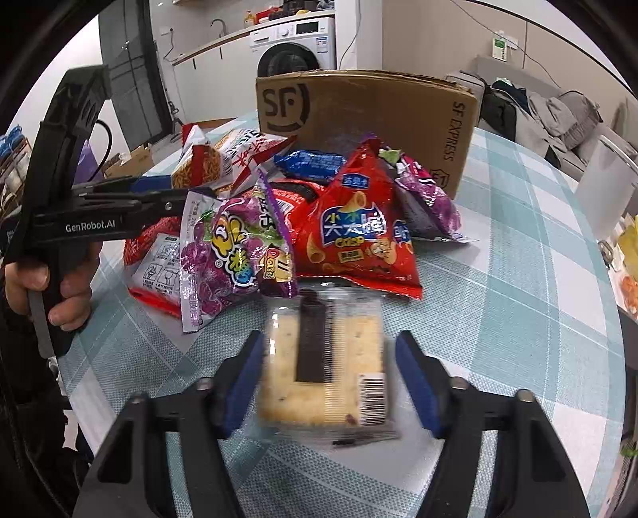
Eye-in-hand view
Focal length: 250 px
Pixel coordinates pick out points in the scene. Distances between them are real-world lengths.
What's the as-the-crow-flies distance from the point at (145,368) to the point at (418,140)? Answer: 244 mm.
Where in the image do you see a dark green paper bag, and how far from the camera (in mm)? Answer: Not in frame.
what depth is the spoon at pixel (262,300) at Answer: Not visible.
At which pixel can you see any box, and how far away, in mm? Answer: (379,111), 149 mm
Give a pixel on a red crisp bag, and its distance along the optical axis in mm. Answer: (355,238), 118 mm
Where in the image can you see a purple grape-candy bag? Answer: (227,255)
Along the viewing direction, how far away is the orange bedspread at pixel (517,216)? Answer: No orange bedspread in view.
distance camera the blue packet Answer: 164 mm.
